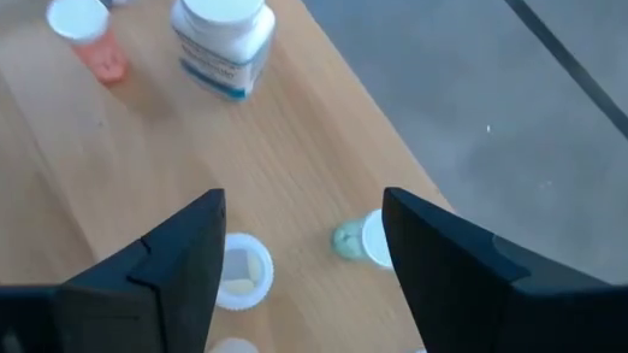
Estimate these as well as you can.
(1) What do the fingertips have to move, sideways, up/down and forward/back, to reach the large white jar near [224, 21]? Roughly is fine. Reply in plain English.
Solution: Roughly 33 millimeters left, 43 millimeters up and 85 millimeters forward.
